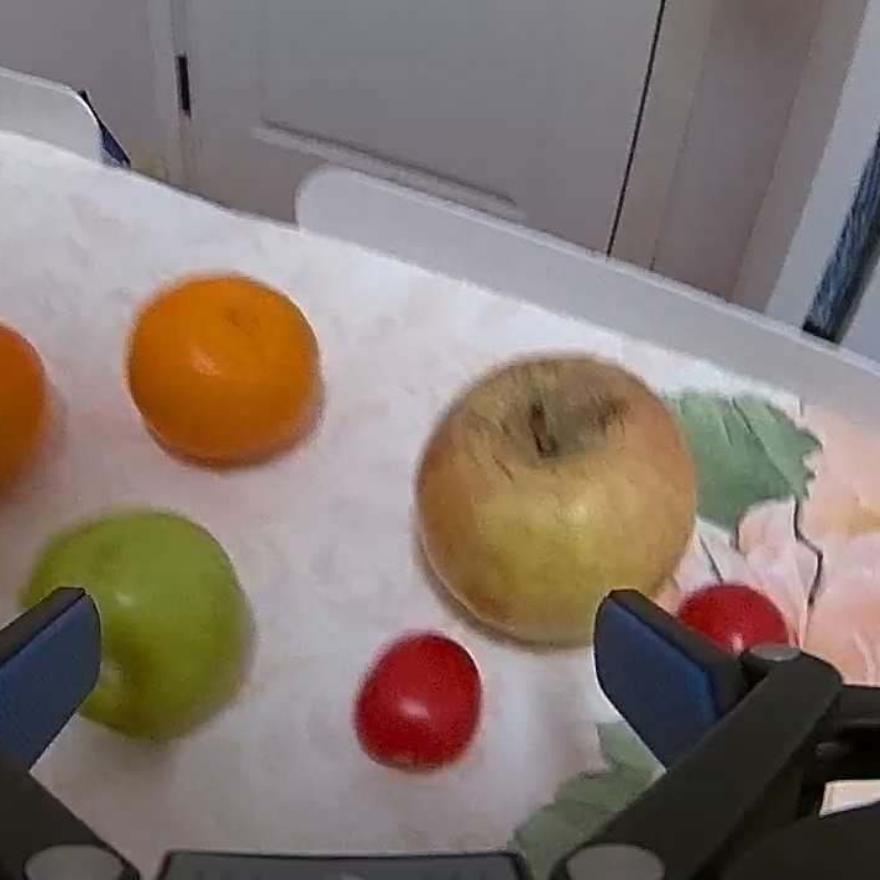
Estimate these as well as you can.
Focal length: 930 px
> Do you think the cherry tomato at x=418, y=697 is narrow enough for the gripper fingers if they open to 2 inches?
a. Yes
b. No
a
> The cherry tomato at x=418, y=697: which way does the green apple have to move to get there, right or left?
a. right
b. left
a
